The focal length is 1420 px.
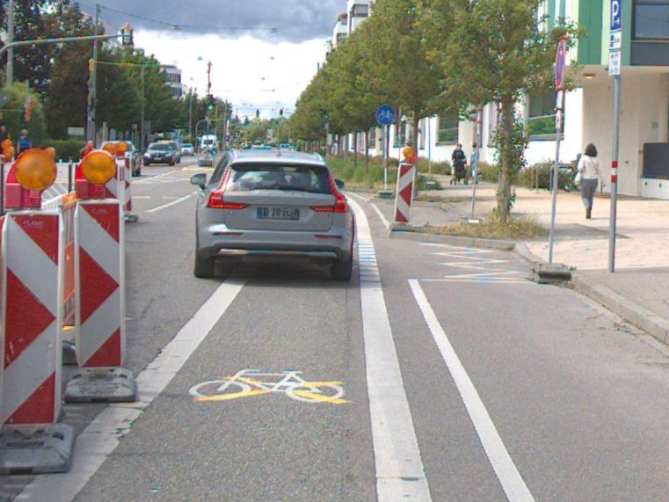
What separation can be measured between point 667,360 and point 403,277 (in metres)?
7.29

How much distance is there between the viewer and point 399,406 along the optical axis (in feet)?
29.6

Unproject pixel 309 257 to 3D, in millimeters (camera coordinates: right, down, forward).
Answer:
(-261, 64, 15824)

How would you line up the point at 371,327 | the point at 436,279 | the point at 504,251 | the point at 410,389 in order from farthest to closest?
the point at 504,251 → the point at 436,279 → the point at 371,327 → the point at 410,389

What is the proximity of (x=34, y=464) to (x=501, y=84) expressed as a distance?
1918cm

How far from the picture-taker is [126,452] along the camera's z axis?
761 cm

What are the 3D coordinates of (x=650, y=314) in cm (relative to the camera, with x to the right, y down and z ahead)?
(298, 58, 1325)

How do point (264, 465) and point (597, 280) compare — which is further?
point (597, 280)

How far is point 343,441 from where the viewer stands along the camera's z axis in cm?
790

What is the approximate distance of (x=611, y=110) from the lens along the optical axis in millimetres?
46778

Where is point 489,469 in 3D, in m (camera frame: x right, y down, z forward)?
(0.79, 1.05, 7.23)

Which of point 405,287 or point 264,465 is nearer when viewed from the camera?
point 264,465

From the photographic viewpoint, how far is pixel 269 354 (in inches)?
442

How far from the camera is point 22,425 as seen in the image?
24.1ft

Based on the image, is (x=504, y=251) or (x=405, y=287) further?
(x=504, y=251)

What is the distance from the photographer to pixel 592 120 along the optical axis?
49.6 meters

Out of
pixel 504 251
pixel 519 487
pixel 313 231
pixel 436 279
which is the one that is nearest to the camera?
pixel 519 487

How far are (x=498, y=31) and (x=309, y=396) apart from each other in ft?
55.9

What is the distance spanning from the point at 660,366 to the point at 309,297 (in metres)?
5.53

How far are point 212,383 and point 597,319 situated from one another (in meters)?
5.32

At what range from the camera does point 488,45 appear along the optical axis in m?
25.7

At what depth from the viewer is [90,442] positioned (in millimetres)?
7687

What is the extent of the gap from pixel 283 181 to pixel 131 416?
24.3 ft
